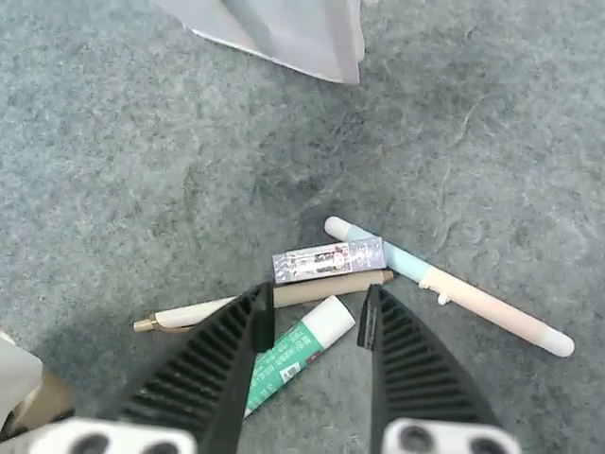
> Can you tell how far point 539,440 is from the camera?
Around 20.8 cm.
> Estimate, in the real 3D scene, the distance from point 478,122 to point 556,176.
Around 5.5 cm.
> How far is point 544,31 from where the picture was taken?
Around 28.2 cm.
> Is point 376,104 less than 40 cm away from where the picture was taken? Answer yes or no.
Yes.
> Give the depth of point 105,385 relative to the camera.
Around 23.7 cm.
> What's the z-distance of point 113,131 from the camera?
Around 28.9 cm.
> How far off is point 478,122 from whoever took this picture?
Around 26.5 cm.
